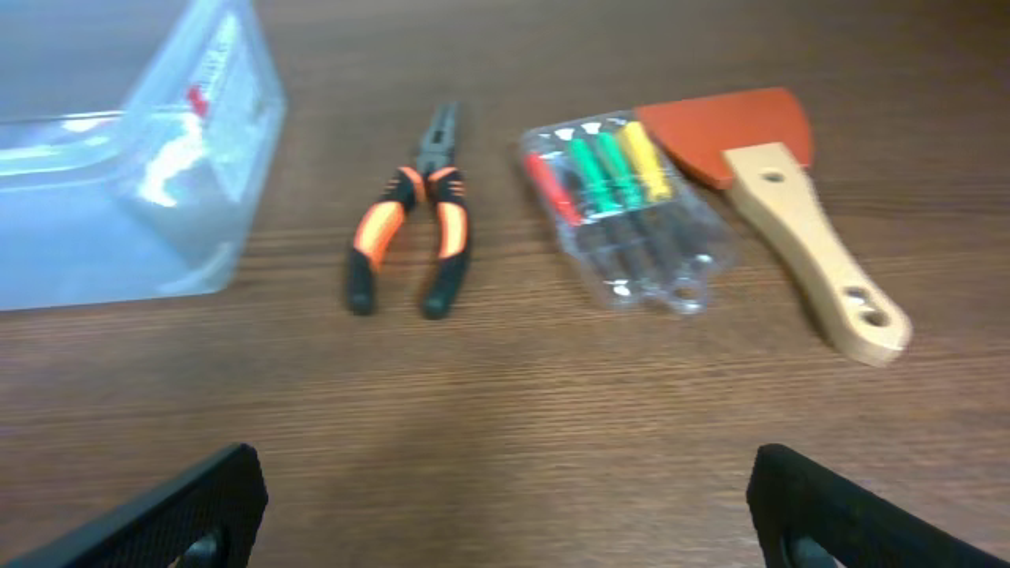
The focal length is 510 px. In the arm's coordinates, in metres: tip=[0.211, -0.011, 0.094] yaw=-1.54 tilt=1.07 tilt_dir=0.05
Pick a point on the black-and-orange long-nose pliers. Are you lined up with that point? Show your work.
Black-and-orange long-nose pliers: at (426, 182)
Where the gripper would land if lowered straight down: (510, 563)
Error right in the picture: about -0.046 m
Error up in the picture: about 0.188 m
Picture right, in the arm's axes = (cos(yaw), sin(yaw)) = (cos(-1.54), sin(-1.54)) = (0.031, -1.000)
Picture up, in the arm's axes = (-sin(yaw), cos(yaw)) = (1.000, 0.031)
Move = error right * picture right + error up * picture up = -0.046 * (0.031, -1.000) + 0.188 * (1.000, 0.031) = (0.187, 0.052) m
New position = tip + move = (0.211, -0.011) + (0.187, 0.052) = (0.398, 0.041) m
Length of the move = sqrt(0.187^2 + 0.052^2) = 0.194 m
Lined up (within 0.02 m)? 0.194 >= 0.02, so no
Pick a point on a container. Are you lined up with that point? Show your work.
Container: at (142, 100)
Where the gripper would land if lowered straight down: (510, 563)
Error right in the picture: about -0.140 m
Error up in the picture: about 0.143 m
Picture right, in the arm's axes = (cos(yaw), sin(yaw)) = (cos(-1.54), sin(-1.54)) = (0.031, -1.000)
Picture up, in the arm's axes = (-sin(yaw), cos(yaw)) = (1.000, 0.031)
Move = error right * picture right + error up * picture up = -0.140 * (0.031, -1.000) + 0.143 * (1.000, 0.031) = (0.139, 0.144) m
New position = tip + move = (0.211, -0.011) + (0.139, 0.144) = (0.350, 0.133) m
Length of the move = sqrt(0.139^2 + 0.144^2) = 0.200 m
Lined up (within 0.02 m)? 0.200 >= 0.02, so no
